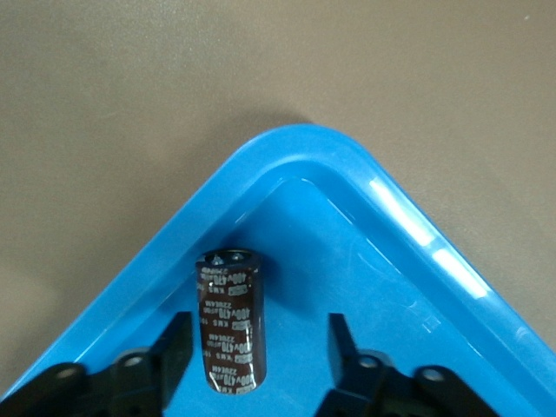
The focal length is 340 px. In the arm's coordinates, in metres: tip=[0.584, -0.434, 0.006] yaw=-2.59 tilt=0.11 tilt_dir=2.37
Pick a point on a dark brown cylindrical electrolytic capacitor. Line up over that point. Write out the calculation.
Dark brown cylindrical electrolytic capacitor: pixel (228, 275)
Spot straight below the gripper: (259, 339)
Error right in the picture ≈ -0.011 m
Error up in the picture ≈ 0.042 m
Picture right, in the arm's axes = (cos(yaw), sin(yaw)) = (cos(-2.59), sin(-2.59)) = (-0.852, -0.524)
Picture up, in the arm's axes = (-sin(yaw), cos(yaw)) = (0.524, -0.852)
Move = error right × picture right + error up × picture up = -0.011 × (-0.852, -0.524) + 0.042 × (0.524, -0.852) = (0.031, -0.030) m
Target = tip + move = (0.584, -0.434) + (0.031, -0.030) = (0.615, -0.464) m
Distance to move = √(0.031² + (-0.030)²) = 0.043 m
Lined up already (within 0.02 m)? 0.043 ≥ 0.02, so no
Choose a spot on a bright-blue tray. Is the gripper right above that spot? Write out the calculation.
Bright-blue tray: pixel (301, 195)
Spot straight below the gripper: (259, 339)
Error right in the picture ≈ 0.021 m
Error up in the picture ≈ 0.070 m
Picture right, in the arm's axes = (cos(yaw), sin(yaw)) = (cos(-2.59), sin(-2.59)) = (-0.852, -0.524)
Picture up, in the arm's axes = (-sin(yaw), cos(yaw)) = (0.524, -0.852)
Move = error right × picture right + error up × picture up = 0.021 × (-0.852, -0.524) + 0.070 × (0.524, -0.852) = (0.019, -0.071) m
Target = tip + move = (0.584, -0.434) + (0.019, -0.071) = (0.603, -0.505) m
Distance to move = √(0.019² + (-0.071)²) = 0.073 m
Lined up (within 0.02 m)? 0.073 ≥ 0.02, so no
